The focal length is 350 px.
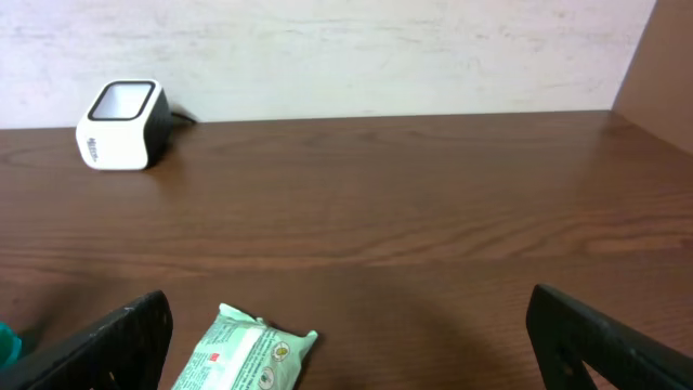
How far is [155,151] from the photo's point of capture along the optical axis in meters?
0.485

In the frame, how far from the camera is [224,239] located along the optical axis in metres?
0.359

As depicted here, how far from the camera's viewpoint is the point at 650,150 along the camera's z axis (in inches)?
20.14

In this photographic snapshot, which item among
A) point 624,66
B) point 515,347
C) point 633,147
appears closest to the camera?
point 515,347

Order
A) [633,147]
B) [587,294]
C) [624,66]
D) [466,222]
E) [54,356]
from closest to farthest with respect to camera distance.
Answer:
[54,356] < [587,294] < [466,222] < [633,147] < [624,66]

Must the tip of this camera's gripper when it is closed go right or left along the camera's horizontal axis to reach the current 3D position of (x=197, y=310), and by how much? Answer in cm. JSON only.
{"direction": "left", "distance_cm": 12.0}

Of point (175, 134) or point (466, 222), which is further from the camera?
point (175, 134)

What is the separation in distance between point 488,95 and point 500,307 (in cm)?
42.8

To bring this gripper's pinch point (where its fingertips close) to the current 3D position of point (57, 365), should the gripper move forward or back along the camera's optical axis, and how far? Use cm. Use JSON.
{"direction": "back", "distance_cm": 3.5}

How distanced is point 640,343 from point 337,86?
55.8 cm

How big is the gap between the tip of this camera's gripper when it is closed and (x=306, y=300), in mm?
211

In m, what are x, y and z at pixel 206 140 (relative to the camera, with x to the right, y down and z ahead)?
(-0.213, -0.083, 0.544)

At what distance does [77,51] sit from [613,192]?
0.768 metres

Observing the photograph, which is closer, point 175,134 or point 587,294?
point 587,294

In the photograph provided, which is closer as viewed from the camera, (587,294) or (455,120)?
(587,294)

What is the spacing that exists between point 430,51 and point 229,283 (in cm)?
46.0

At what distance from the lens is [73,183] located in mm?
445

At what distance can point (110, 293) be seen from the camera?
30.4cm

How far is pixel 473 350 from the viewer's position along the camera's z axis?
0.847 ft

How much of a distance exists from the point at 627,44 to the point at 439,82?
1.022ft

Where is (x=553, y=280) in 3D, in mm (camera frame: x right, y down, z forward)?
(188, 77, 312)

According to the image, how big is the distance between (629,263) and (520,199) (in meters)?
0.120

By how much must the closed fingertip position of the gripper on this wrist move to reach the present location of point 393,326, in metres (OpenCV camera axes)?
(0.040, 0.069, 0.180)

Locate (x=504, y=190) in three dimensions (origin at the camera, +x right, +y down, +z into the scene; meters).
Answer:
(0.197, -0.004, 0.429)

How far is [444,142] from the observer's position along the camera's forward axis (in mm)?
533

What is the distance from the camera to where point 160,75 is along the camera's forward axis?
1.811 ft

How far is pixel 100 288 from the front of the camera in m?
0.307
